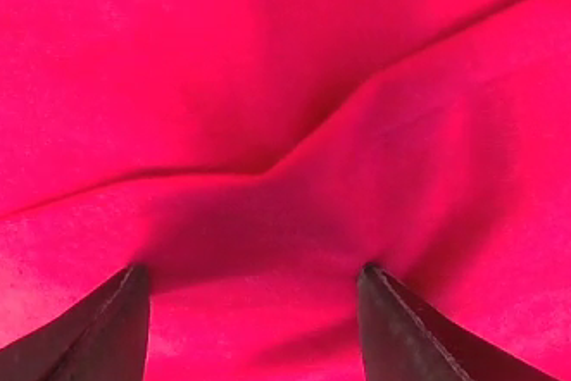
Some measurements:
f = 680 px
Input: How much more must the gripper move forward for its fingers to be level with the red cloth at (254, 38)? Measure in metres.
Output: 0.012 m
